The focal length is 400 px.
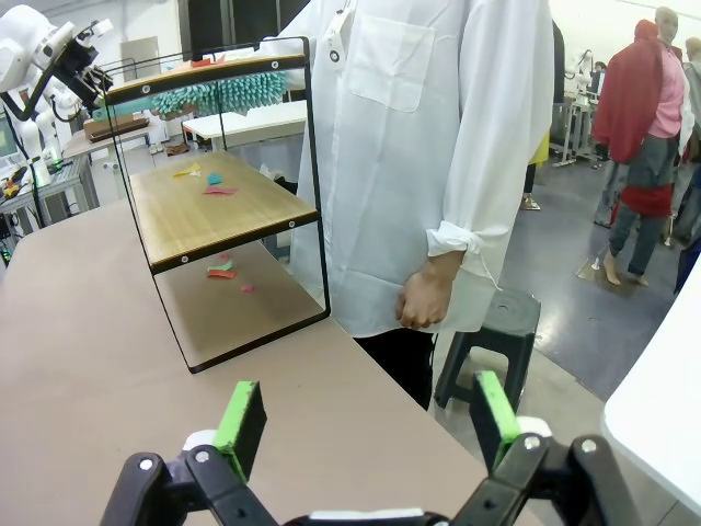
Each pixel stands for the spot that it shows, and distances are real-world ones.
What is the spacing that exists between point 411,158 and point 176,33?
273.21 inches

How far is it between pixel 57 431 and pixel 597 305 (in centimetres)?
222.9

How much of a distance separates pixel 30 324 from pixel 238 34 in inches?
287.27

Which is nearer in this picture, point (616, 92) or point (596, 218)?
point (616, 92)

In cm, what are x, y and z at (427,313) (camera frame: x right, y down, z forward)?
(11.4, 6.0, 57.6)

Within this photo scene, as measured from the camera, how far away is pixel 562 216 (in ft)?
8.961

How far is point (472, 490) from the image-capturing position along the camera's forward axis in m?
0.328

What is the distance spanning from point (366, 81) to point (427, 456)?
1.654ft

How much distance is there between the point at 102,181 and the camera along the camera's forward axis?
3549mm

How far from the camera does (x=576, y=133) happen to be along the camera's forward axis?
3786mm

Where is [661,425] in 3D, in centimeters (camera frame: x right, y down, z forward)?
(37.9, 18.6, 34.9)

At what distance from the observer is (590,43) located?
12.567 feet

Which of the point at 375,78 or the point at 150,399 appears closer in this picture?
the point at 150,399

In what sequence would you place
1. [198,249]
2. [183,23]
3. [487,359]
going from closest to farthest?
1. [198,249]
2. [487,359]
3. [183,23]

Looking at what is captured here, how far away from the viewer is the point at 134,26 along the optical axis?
4.829 metres

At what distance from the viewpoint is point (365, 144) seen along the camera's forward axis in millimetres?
581

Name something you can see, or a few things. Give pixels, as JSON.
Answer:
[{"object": "black stool", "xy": [487, 329]}]

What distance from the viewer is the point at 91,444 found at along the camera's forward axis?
0.363 metres
